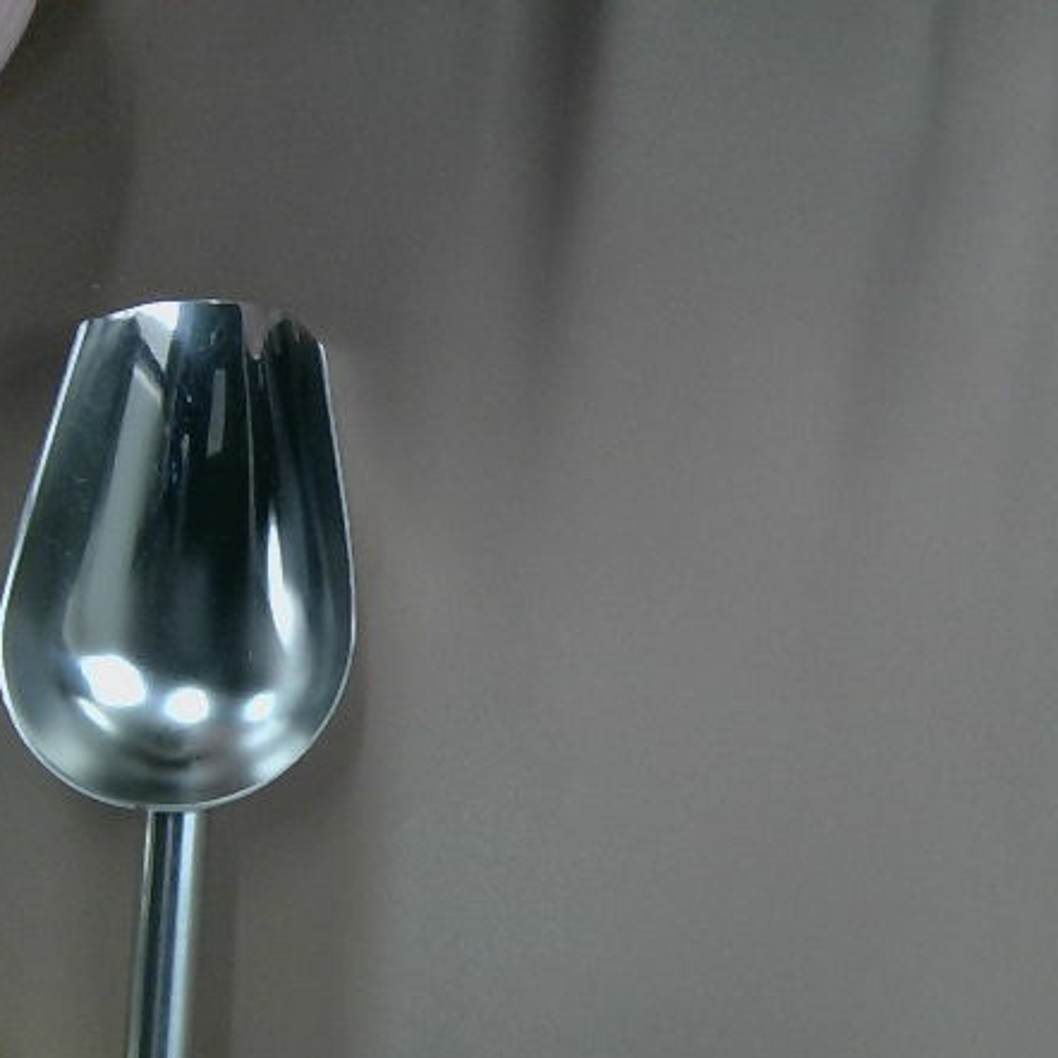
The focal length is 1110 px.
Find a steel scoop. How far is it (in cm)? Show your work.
Location: (173, 635)
Opposite edges: (0, 681), (303, 753)
Apparent size = √((303 − 0)² + (753 − 681)²) = 311 px
Physical size ≈ 8.4 cm
Distance = focal length × physical size ÷ apparent size = 1110 × 8.4 ÷ 311 = 30.0 cm
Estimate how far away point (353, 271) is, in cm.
33.7
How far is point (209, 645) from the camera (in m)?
0.315
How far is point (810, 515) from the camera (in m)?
0.352
